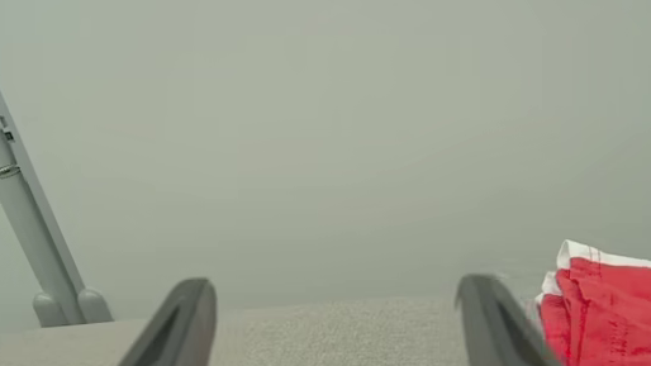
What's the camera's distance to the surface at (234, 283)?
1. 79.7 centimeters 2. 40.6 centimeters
1
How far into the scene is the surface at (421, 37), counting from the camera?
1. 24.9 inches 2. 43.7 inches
1
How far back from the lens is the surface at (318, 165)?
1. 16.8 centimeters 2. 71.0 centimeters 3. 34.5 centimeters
2
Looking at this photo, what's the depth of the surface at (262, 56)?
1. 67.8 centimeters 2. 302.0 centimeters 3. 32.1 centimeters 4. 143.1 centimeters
1
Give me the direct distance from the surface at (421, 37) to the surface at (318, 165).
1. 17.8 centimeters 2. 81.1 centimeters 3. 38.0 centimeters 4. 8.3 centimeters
1
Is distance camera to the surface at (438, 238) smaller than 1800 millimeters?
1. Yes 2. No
1
